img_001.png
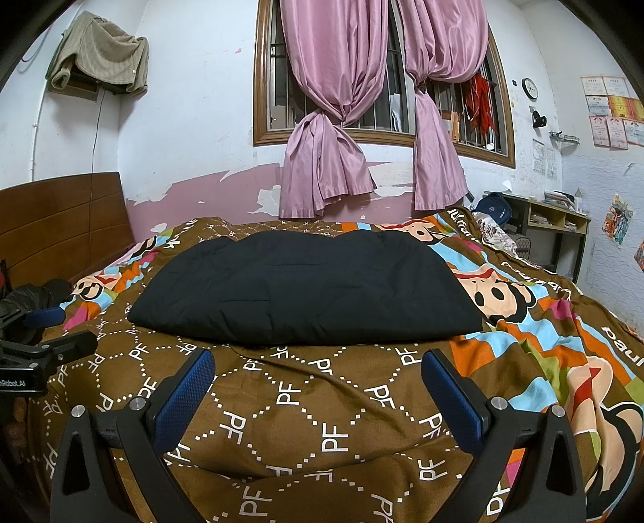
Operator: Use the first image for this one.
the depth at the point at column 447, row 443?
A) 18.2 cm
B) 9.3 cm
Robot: A) 18.2 cm
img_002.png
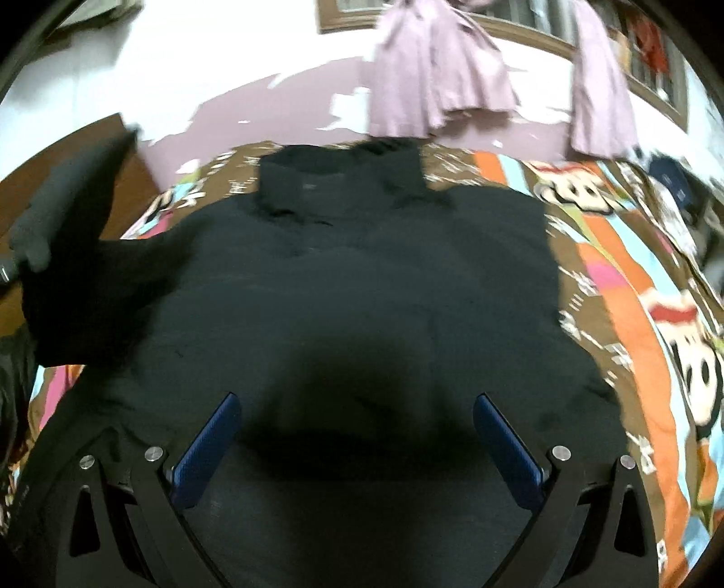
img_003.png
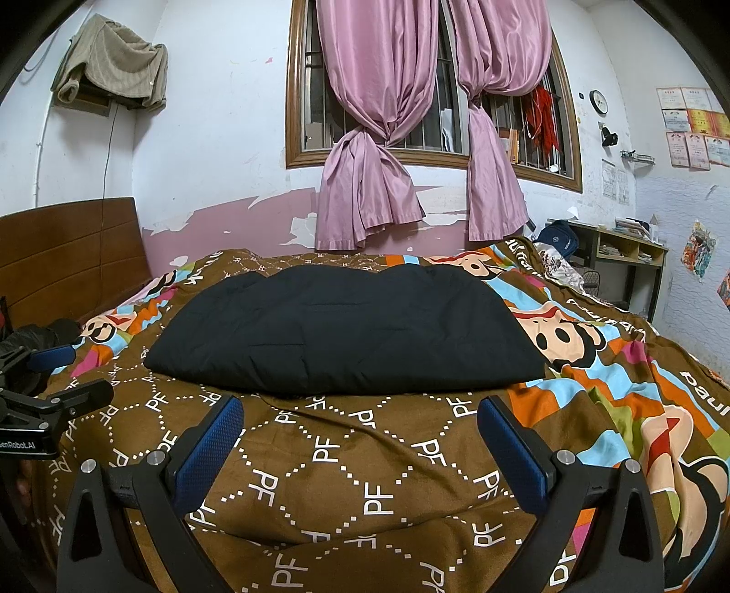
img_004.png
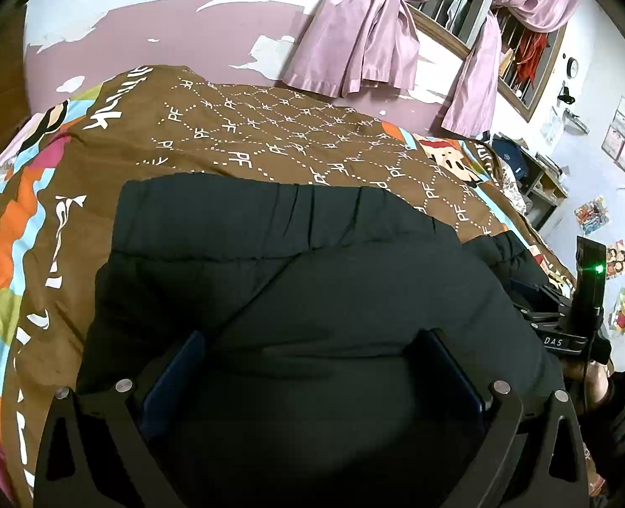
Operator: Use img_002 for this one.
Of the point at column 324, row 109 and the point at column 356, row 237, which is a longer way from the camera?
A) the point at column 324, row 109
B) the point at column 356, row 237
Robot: A) the point at column 324, row 109
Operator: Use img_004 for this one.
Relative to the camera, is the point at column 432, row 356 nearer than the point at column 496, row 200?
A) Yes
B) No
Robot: A) Yes
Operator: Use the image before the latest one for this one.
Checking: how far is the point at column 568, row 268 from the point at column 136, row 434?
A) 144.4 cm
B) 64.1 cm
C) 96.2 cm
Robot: A) 144.4 cm
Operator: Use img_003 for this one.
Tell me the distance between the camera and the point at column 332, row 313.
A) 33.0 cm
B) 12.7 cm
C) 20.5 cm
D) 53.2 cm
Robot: A) 33.0 cm
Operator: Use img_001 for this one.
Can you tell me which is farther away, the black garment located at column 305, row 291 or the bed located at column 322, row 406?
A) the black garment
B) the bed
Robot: A) the black garment
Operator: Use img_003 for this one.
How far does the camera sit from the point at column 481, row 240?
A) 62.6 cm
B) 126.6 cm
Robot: B) 126.6 cm
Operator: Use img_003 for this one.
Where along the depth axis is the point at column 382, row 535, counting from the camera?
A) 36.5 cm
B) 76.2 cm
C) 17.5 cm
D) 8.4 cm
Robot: C) 17.5 cm
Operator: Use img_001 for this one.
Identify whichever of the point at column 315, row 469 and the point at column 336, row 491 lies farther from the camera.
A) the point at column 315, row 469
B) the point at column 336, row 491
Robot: A) the point at column 315, row 469
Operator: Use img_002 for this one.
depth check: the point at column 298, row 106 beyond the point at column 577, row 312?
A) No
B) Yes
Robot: B) Yes
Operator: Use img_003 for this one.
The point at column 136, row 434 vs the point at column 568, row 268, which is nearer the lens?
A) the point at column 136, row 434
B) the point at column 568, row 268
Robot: A) the point at column 136, row 434
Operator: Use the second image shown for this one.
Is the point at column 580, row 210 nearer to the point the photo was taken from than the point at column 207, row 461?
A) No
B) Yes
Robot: A) No
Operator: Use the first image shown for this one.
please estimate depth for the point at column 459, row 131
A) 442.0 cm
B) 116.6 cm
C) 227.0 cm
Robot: B) 116.6 cm
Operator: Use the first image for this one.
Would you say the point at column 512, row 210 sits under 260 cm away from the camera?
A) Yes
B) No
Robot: A) Yes
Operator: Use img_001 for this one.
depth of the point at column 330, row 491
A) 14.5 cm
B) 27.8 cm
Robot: A) 14.5 cm
